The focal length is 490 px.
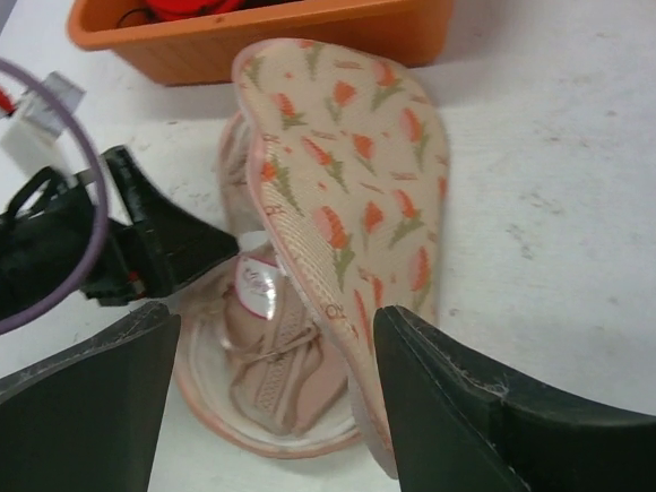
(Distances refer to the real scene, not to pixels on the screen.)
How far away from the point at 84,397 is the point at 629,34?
453 millimetres

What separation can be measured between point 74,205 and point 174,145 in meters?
0.223

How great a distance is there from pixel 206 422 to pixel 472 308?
0.652 ft

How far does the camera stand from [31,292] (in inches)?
10.59

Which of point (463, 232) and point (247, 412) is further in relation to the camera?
point (463, 232)

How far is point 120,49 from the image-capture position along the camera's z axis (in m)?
0.451

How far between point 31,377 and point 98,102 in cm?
55.2

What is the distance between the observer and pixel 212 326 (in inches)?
13.99

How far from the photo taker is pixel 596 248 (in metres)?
0.339

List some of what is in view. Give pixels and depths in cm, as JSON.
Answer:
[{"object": "open bag", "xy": [282, 355], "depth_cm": 34.0}]

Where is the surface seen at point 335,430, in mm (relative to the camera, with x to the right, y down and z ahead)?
(4, 119, 317)

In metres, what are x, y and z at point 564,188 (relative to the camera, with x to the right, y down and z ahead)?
(0.165, -0.040, 0.360)

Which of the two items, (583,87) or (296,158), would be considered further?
(583,87)

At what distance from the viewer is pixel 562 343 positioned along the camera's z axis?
12.66 inches

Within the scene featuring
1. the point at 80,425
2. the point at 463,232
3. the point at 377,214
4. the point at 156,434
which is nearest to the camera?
the point at 80,425

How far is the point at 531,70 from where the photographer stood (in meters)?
0.406

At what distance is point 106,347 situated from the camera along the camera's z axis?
0.098 m

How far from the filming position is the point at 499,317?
33.8cm
